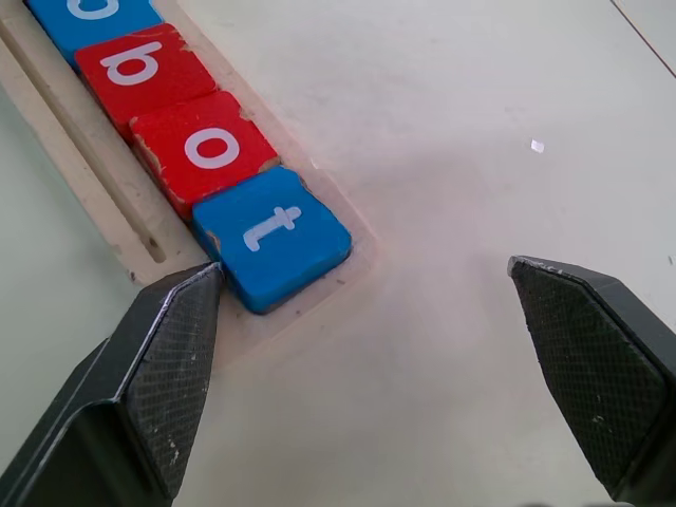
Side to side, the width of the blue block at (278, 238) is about 3.0 cm.
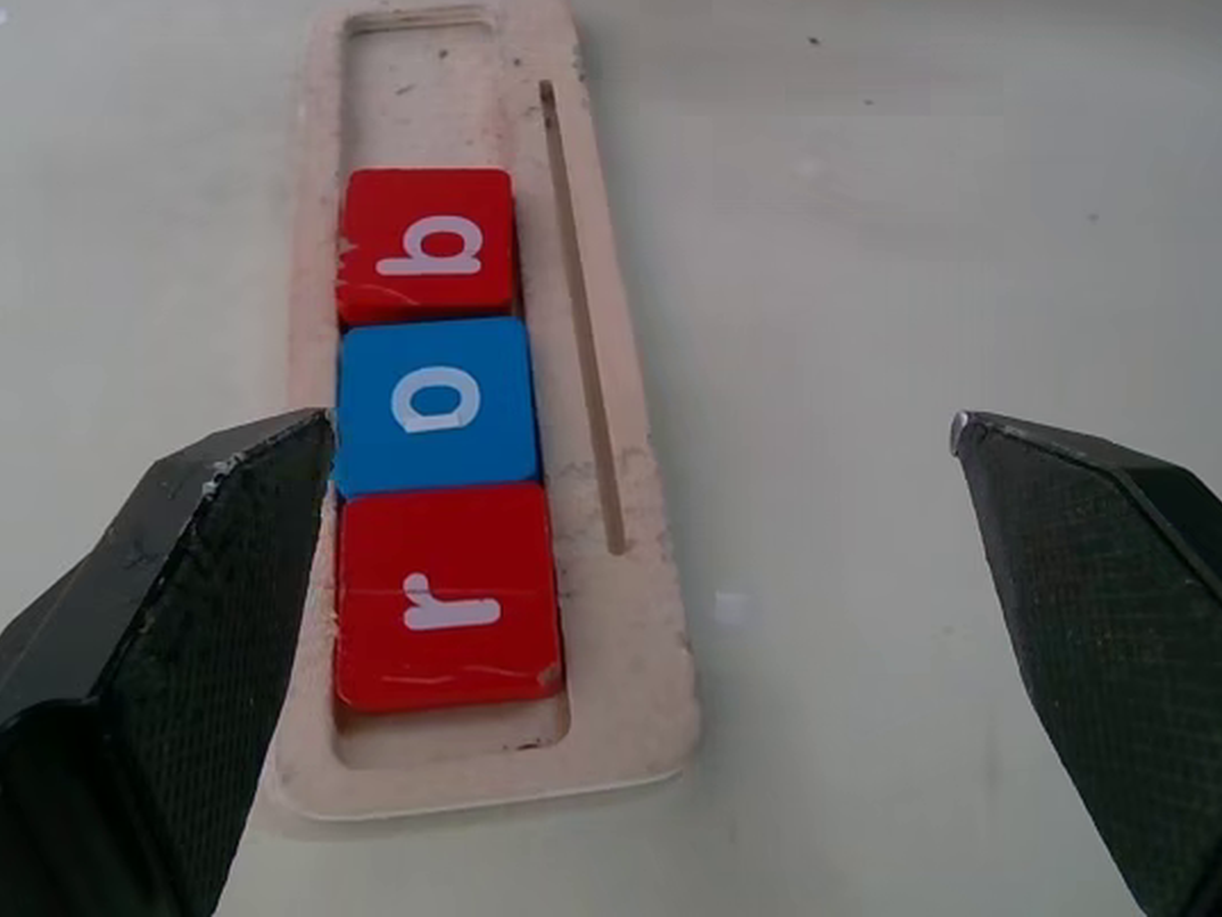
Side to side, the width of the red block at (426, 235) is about 3.2 cm.
